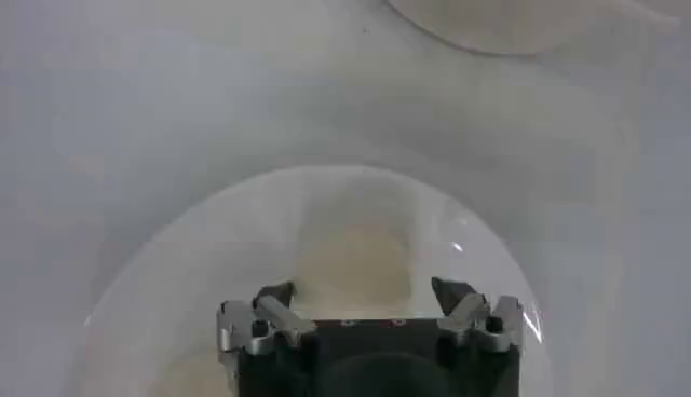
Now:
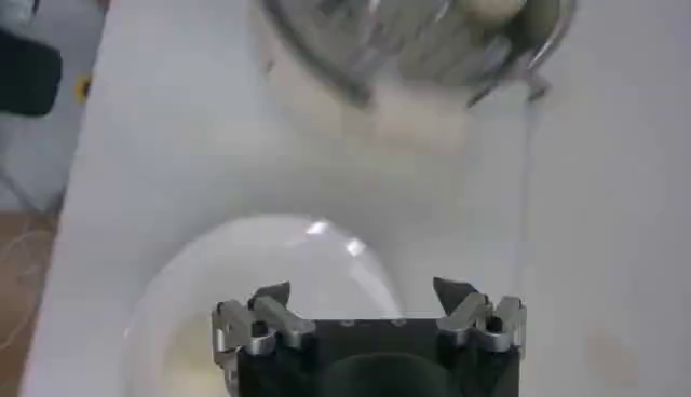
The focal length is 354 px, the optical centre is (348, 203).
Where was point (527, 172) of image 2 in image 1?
out of view
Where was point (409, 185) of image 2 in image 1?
[567, 122]
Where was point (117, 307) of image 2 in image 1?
[75, 308]
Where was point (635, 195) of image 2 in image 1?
out of view
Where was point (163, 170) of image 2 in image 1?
[163, 67]
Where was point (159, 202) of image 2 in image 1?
[154, 122]
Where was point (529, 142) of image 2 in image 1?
out of view
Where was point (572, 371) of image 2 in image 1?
out of view
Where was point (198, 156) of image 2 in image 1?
[224, 46]
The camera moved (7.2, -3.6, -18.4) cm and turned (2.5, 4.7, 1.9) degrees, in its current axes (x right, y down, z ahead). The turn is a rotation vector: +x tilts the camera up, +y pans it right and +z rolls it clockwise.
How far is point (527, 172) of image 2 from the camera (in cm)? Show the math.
In image 1: out of view, so can't triangulate
Depth by eye ~ 56.2 cm
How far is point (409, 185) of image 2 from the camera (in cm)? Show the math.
In image 1: (567, 122)
Lens distortion: small
Without the rotation = (567, 122) rotated by (-2.5, -4.7, -1.9) degrees = (525, 135)
Disparity in x = 525 - 409 = 116 px
Pixels from centre = 525 - 348 = 177 px
Depth = (focal length * move right - pixels from centre * move ahead) / disparity = (354 * 7.2 - 177 * (-18.4)) / 116 = (2548.8 - (-3256.8)) / 116 = 5805.6 / 116 = 50.0 cm
